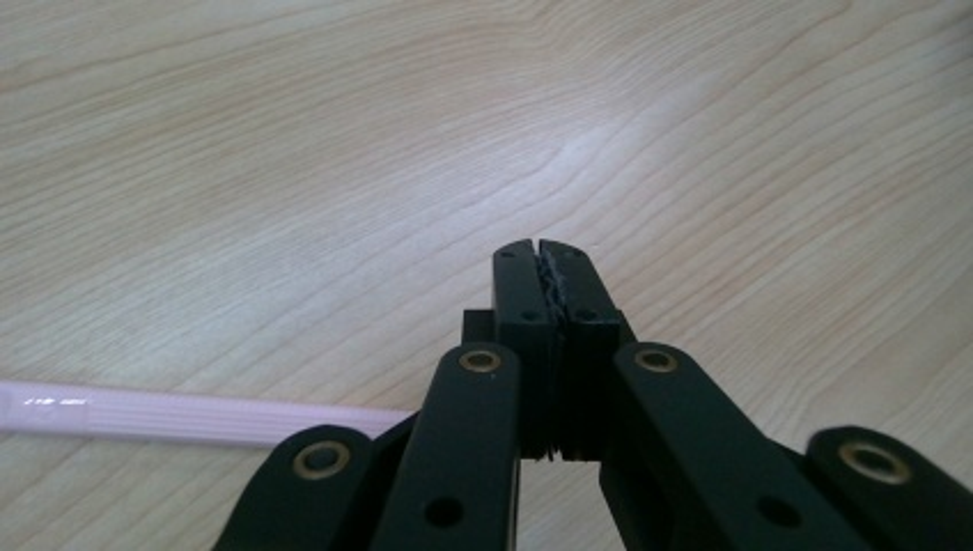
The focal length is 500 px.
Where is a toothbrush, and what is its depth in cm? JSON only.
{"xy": [95, 412], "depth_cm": 13.1}
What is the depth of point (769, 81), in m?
0.197
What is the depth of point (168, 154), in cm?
14.8
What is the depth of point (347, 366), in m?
0.145
